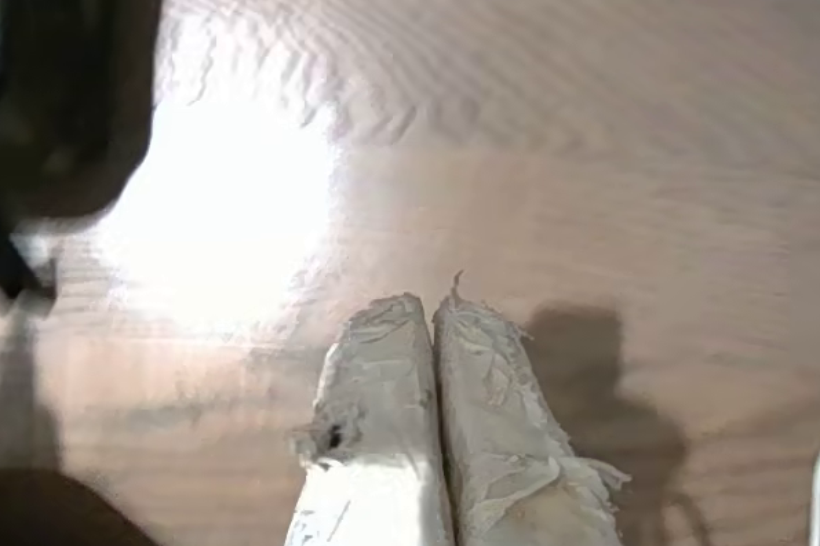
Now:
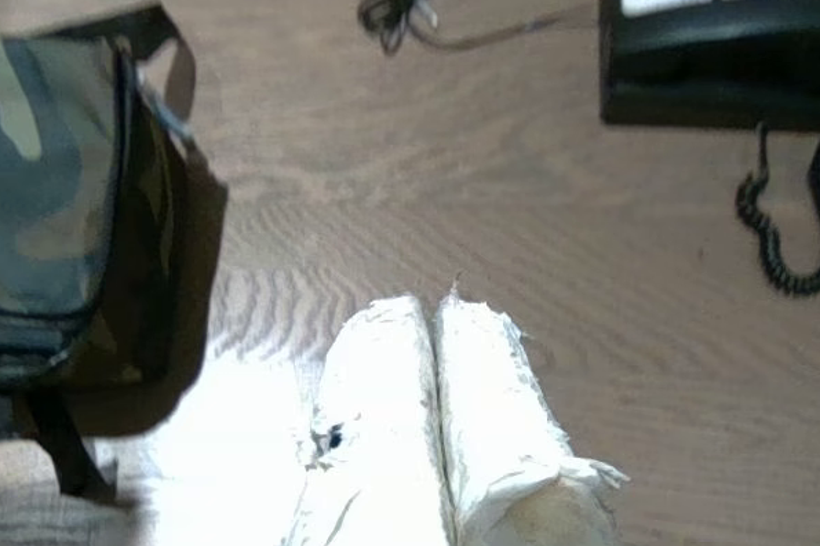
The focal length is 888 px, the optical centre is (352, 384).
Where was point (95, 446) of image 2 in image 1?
[28, 241]
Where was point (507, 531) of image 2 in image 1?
on the gripper
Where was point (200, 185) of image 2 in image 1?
out of view
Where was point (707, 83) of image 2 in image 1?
out of view
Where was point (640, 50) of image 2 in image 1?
out of view
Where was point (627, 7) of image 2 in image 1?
out of view
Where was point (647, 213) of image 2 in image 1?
out of view
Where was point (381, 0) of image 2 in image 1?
out of view
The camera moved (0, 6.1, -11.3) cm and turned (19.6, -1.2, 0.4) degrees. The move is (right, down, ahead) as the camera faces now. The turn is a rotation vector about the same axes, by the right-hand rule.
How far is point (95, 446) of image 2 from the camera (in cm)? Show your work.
In image 1: (28, 241)
Lens distortion: small
Without the rotation = (28, 241) rotated by (-19.6, 1.2, -0.4) degrees = (48, 550)
Disparity in y = 550 - 446 = 104 px
Pixels from centre = 550 - 384 = 166 px
Depth = (focal length * move down - pixels from centre * move ahead) / disparity = (888 * 6.1 - 166 * (-11.3)) / 104 = (5416.8 - (-1875.8)) / 104 = 7292.6 / 104 = 70.1 cm
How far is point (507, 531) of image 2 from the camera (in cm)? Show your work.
In image 1: it moves with the camera, so can't triangulate
Estimated depth: about 8.8 cm
